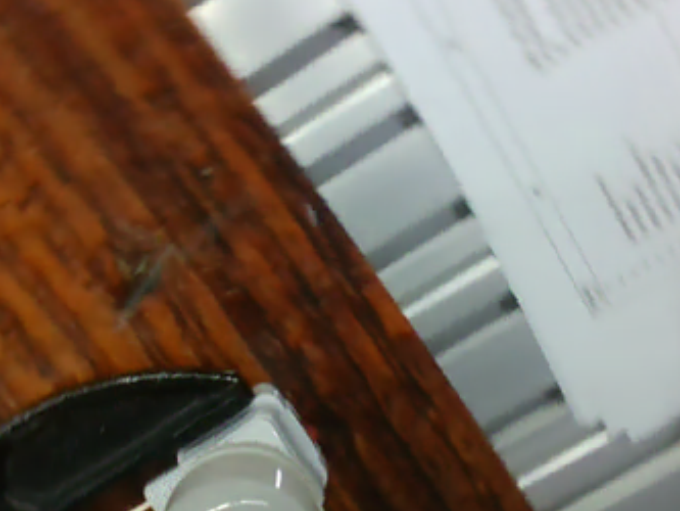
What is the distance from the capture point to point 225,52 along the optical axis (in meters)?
0.339

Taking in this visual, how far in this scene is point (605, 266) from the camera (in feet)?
1.165

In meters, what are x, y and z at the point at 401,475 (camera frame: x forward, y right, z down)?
(0.358, 0.024, 0.085)

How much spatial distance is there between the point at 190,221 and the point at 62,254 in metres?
0.050

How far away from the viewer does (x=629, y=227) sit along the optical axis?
1.163ft

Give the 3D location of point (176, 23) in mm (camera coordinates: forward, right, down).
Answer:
(335, -60, -85)

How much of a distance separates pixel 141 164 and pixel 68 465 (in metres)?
0.115

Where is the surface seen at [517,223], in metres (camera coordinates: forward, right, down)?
(0.351, 0.066, -0.012)

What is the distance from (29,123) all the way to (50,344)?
0.273 feet

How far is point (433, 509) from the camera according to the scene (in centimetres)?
36.0

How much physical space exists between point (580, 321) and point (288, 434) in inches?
4.66

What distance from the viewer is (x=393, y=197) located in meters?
0.349

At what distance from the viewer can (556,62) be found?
1.138 ft

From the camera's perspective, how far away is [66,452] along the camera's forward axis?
13.11 inches

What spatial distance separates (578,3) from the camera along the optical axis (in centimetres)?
34.6

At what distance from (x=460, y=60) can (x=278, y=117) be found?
69mm

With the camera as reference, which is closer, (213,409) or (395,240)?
(213,409)

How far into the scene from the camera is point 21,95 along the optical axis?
333 millimetres

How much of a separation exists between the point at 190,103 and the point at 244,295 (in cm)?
7.4

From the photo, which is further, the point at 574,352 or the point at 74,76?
the point at 574,352

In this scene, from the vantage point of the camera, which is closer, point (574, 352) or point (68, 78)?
point (68, 78)
